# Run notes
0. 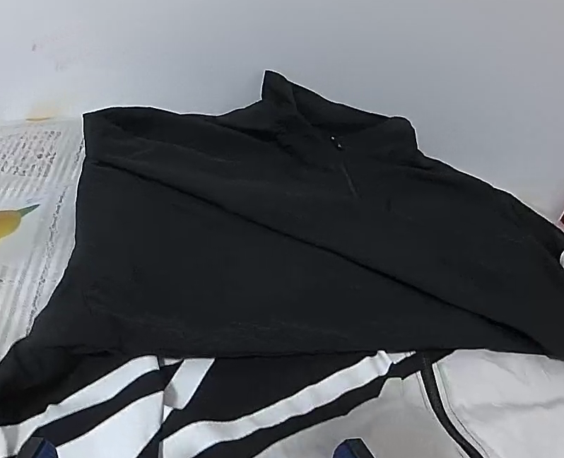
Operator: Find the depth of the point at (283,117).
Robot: About 18.5 in
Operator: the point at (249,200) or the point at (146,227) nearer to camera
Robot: The point at (146,227)
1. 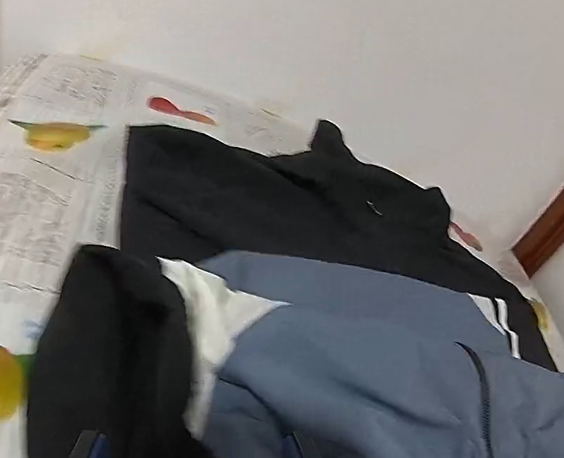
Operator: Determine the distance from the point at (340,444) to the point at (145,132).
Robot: About 10.9 in
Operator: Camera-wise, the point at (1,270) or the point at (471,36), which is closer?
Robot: The point at (1,270)
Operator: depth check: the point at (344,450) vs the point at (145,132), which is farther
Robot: The point at (145,132)
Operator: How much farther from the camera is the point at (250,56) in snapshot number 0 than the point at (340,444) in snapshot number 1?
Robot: 10.8 in
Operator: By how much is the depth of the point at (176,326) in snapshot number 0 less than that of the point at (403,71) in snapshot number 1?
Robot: 13.4 in
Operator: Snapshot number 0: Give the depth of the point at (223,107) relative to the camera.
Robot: About 19.5 in
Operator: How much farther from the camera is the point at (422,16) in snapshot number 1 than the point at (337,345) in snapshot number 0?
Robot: 10.4 in
